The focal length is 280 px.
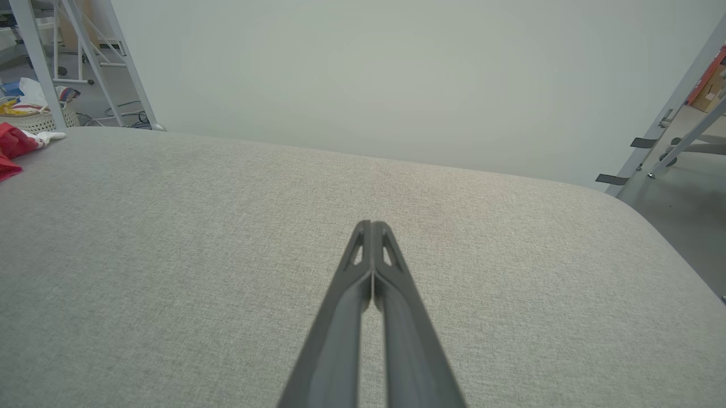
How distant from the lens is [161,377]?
0.187 meters

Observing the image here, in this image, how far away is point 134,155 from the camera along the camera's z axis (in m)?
0.401

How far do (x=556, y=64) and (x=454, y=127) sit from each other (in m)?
0.209

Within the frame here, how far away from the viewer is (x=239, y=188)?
34.7 centimetres

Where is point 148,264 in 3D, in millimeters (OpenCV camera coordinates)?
(-198, 58, 252)

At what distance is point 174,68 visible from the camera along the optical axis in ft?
2.154

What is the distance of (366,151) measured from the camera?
2.252 ft

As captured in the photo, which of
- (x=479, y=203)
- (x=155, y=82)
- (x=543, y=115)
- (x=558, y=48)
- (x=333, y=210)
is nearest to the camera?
(x=333, y=210)

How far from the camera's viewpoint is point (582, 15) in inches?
17.51

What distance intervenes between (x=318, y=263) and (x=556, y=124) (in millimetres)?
576

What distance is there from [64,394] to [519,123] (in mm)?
731

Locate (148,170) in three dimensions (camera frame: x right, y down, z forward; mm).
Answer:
(-290, -44, 370)

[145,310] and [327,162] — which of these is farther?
[327,162]

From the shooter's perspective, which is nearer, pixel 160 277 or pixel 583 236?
pixel 160 277

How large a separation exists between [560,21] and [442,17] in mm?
199

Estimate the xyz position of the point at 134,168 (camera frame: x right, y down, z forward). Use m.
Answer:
(-0.313, -0.047, 0.373)

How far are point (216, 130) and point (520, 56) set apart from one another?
72.6cm

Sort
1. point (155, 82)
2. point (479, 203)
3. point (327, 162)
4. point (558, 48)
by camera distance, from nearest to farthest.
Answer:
point (479, 203) → point (327, 162) → point (558, 48) → point (155, 82)

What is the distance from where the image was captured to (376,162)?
1.483ft

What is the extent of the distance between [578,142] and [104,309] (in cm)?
78.8

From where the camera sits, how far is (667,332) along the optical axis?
0.781 feet

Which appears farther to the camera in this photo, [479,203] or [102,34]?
[102,34]

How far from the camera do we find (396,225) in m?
0.314
